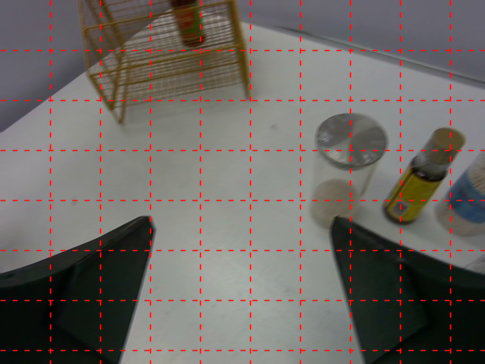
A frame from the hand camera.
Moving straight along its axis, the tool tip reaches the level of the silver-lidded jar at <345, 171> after 11.6 cm.
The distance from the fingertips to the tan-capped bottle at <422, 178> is 25.6 cm.
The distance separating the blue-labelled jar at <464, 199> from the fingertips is 31.6 cm.
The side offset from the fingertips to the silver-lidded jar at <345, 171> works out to 10.2 cm to the right.
